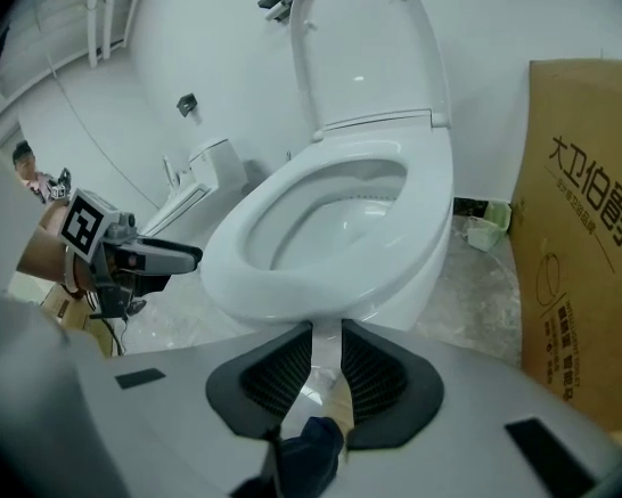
Give me the range from the camera to the surface at x=215, y=332.
about 66.6cm

How far back from the surface at x=460, y=268 is the surface at x=235, y=101 along the optical axis?
about 32.0cm

The surface at x=260, y=146 — depth?
about 100.3cm

At what distance from the camera does the surface at x=307, y=162 appear?
about 38.5cm

what depth is the surface at x=346, y=164 at
about 36.3cm

depth of the surface at x=311, y=161
about 38.5cm

Compute the norm of the vector from the surface at x=460, y=268 to the surface at x=311, y=161.
about 62.9cm

